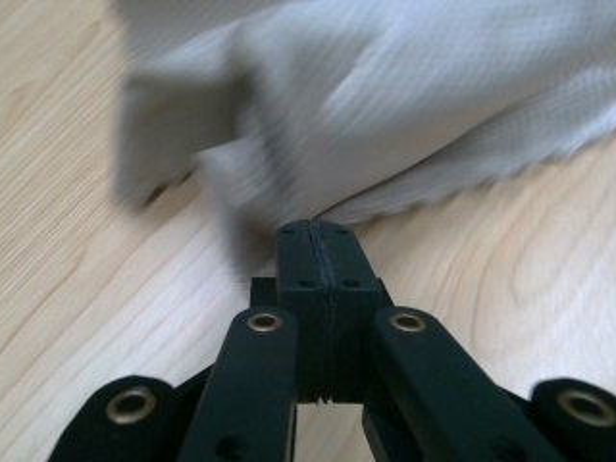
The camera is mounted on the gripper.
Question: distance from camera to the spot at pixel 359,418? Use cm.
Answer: 12.5

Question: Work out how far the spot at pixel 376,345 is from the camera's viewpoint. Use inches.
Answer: 2.8

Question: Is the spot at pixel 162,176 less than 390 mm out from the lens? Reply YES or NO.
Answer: YES.

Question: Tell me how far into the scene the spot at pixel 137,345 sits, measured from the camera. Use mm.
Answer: 137

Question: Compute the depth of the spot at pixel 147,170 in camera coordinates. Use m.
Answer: 0.153

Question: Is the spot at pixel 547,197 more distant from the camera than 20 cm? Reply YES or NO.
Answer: NO.

